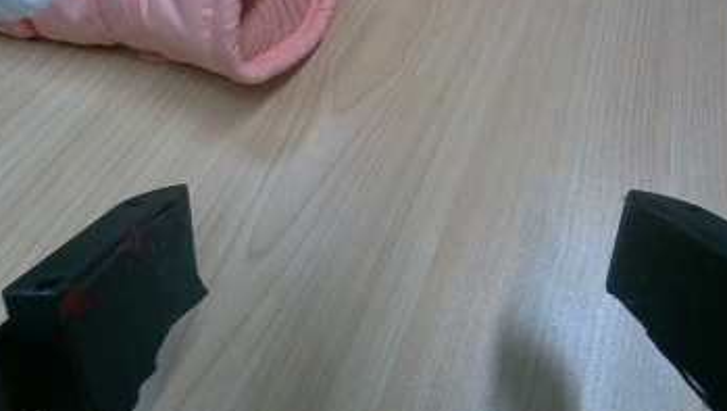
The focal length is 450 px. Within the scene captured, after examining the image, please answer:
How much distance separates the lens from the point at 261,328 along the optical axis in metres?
0.117

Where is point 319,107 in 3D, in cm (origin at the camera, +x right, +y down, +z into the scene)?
(-1.5, -3.4, 15.7)

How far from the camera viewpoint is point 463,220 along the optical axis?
0.434 feet

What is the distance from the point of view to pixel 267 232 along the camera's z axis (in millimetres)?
131

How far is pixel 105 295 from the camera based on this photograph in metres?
0.065

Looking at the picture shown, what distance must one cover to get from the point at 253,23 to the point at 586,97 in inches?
4.79

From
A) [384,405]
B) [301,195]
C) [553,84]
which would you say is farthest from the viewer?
[553,84]

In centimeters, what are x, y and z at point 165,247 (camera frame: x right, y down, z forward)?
(-3.5, 0.7, 8.1)

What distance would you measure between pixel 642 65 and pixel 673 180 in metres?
0.052

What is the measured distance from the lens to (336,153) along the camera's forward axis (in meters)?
0.146

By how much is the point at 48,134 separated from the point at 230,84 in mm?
64

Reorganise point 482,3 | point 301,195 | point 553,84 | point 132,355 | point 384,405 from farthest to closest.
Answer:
point 482,3
point 553,84
point 301,195
point 384,405
point 132,355

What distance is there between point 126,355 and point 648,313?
90 mm

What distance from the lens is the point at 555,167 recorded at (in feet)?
0.463

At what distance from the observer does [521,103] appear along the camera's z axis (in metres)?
0.156

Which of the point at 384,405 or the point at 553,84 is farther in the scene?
the point at 553,84

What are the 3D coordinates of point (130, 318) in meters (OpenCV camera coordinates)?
(-0.036, 0.018, 0.071)

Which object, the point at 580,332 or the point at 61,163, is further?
the point at 61,163

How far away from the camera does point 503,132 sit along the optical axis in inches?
5.87

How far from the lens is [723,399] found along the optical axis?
0.225ft

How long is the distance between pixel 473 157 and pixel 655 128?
0.062m

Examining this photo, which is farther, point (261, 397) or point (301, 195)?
point (301, 195)

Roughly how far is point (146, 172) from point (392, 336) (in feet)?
0.304
